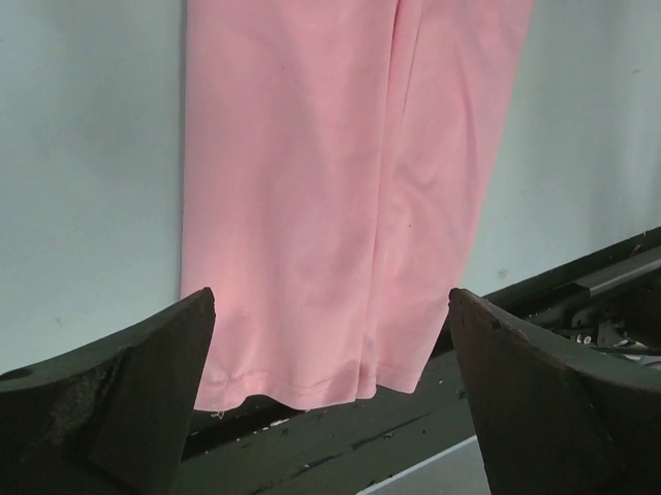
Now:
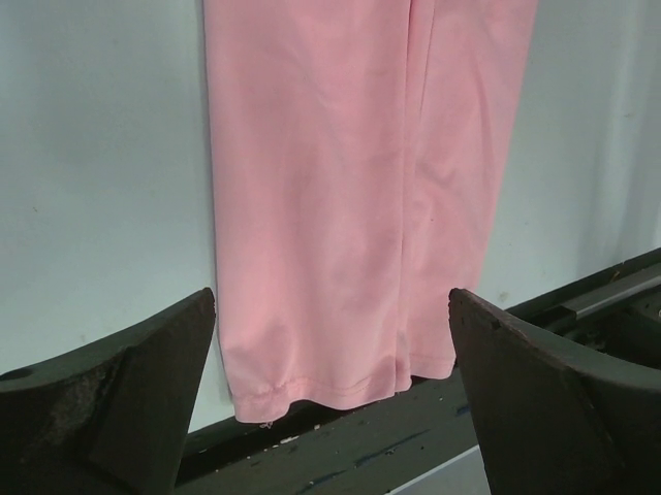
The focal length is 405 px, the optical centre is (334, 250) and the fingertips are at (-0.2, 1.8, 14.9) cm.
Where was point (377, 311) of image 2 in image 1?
[344, 311]
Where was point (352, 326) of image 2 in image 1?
[316, 323]
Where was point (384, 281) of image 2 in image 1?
[353, 280]
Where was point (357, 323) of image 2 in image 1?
[322, 321]
